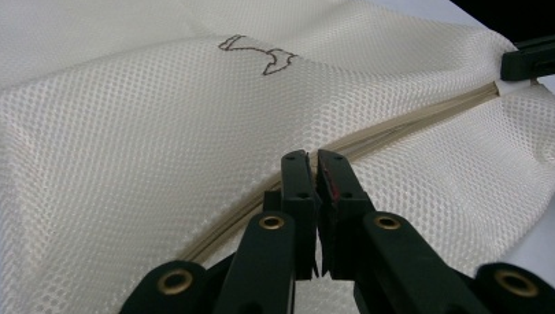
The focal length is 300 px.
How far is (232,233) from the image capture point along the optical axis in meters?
0.12

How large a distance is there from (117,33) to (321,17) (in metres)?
0.20

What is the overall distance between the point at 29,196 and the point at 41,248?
34mm

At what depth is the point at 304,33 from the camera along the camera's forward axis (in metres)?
0.31

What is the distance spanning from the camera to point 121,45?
0.26 m

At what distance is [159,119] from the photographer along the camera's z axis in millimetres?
203

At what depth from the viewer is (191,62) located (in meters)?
0.22

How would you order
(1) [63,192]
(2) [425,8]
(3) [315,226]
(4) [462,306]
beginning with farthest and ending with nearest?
(2) [425,8], (1) [63,192], (3) [315,226], (4) [462,306]

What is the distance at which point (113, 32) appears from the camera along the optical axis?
0.26 metres

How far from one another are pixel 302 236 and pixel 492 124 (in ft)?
0.68

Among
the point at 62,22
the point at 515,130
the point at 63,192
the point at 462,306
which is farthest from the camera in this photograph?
the point at 62,22

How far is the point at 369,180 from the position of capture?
14.1cm

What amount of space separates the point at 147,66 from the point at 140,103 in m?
0.03

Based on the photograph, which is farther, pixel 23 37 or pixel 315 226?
pixel 23 37

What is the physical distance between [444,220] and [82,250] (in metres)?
0.20

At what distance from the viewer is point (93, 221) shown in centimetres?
17.3

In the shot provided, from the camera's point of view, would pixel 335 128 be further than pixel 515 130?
No

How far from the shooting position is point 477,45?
0.23 m

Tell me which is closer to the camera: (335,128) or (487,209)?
(335,128)

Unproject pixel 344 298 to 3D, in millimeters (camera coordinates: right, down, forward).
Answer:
(25, 53, 111)

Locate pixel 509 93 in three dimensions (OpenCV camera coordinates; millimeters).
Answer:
(180, -49, 226)

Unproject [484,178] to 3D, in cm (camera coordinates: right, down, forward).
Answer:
(13.6, 1.4, 19.2)

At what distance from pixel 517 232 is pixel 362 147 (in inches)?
4.90
